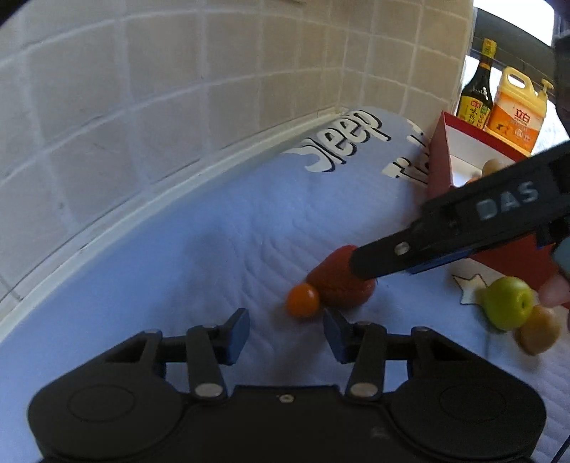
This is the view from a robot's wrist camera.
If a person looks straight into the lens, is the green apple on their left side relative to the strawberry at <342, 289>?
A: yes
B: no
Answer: A: yes
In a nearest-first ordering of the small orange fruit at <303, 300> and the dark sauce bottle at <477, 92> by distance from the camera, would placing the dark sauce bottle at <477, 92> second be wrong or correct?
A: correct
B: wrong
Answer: A: correct
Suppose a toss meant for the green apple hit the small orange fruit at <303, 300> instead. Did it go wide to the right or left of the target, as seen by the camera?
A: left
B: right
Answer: A: left
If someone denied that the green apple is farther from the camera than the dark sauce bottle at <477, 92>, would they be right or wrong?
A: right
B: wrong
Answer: A: right
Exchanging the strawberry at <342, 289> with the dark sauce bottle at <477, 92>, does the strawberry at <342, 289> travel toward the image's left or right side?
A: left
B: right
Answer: B: right
